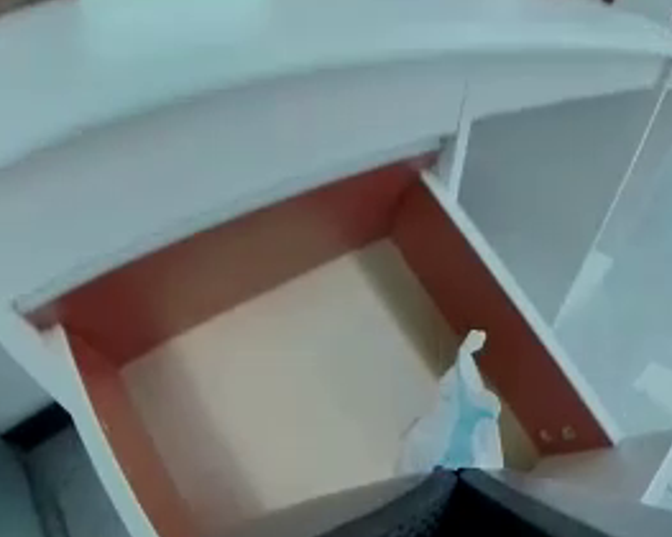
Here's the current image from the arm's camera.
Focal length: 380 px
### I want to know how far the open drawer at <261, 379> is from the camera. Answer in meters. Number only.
0.305

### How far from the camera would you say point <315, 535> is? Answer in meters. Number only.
0.068

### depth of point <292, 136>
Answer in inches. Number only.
8.1

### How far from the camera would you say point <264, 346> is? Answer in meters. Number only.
0.316

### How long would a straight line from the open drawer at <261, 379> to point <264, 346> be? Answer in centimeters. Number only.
2.7

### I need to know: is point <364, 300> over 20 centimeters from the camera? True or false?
True

